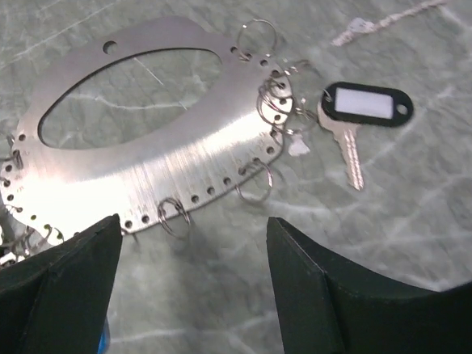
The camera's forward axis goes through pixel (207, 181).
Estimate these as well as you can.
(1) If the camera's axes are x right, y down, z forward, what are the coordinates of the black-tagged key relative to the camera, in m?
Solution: (0.081, -0.043, 0.190)
